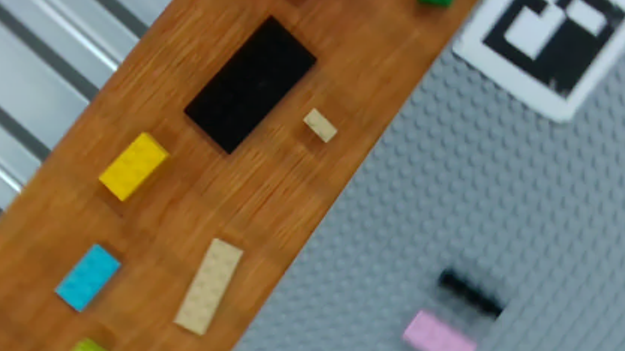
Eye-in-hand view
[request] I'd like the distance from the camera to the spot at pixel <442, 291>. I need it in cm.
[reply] Maybe 33.6 cm.
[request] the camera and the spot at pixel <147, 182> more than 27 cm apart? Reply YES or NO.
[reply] YES
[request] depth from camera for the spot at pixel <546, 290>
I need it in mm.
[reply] About 337 mm.
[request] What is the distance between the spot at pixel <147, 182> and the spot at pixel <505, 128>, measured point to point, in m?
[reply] About 0.181 m, straight-line.
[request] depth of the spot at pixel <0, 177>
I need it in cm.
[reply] Around 33.6 cm.
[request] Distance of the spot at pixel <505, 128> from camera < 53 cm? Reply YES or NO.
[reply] YES
